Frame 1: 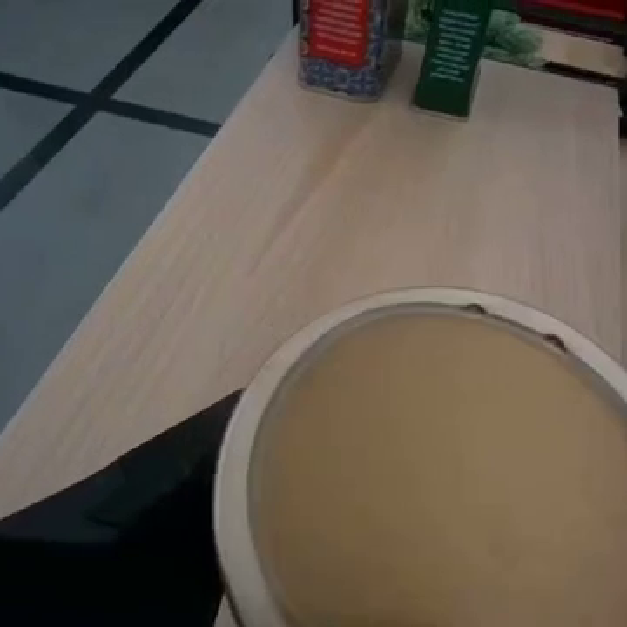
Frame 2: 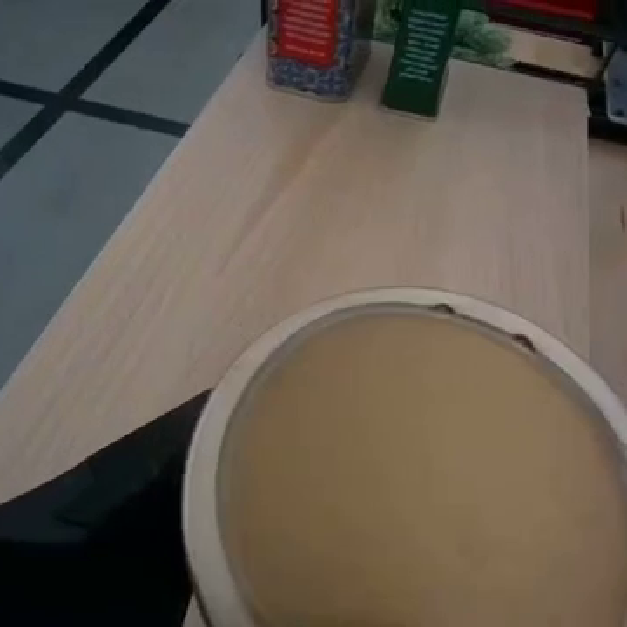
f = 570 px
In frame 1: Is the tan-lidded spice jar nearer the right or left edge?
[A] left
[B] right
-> B
